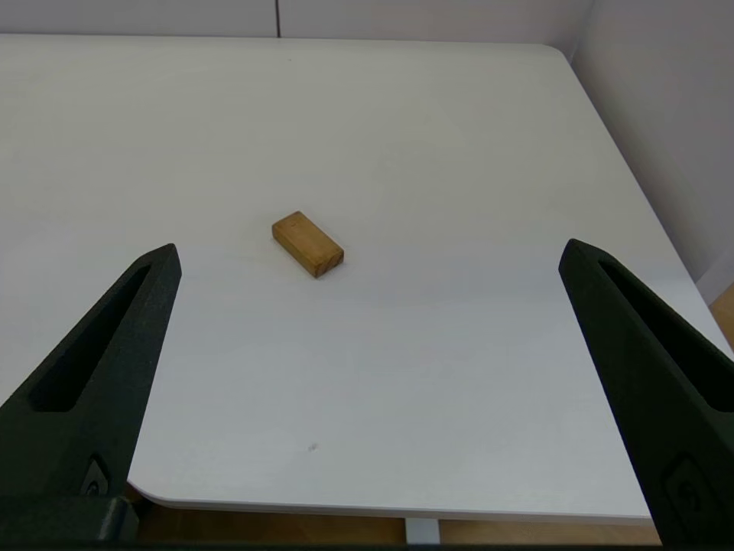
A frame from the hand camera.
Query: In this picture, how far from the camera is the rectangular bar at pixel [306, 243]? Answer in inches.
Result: Approx. 15.3 inches.
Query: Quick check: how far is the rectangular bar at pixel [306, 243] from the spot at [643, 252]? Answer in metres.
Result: Approx. 0.285 metres.
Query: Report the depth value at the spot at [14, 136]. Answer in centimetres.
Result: Approx. 49.2 centimetres.
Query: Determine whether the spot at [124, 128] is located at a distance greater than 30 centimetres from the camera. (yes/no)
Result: Yes.
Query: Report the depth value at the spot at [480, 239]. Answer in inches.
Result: Approx. 17.1 inches.
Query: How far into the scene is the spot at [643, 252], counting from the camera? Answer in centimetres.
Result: Approx. 43.8 centimetres.
